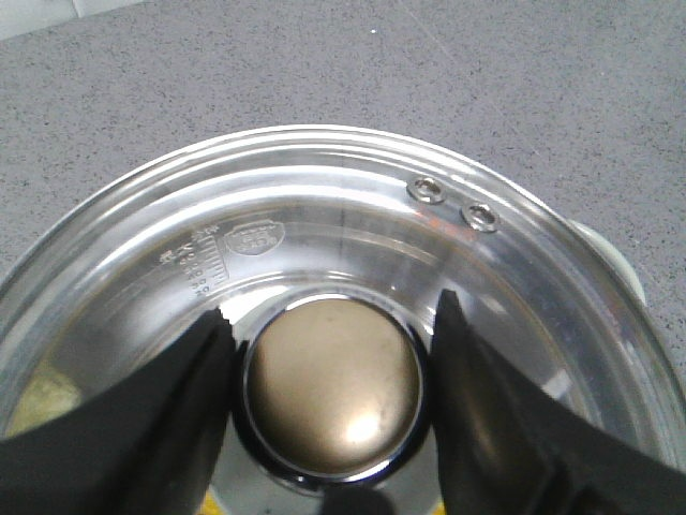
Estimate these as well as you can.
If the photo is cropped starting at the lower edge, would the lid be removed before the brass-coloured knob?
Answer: no
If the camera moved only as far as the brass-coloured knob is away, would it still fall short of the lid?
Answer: yes
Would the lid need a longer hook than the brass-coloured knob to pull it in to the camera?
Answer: yes
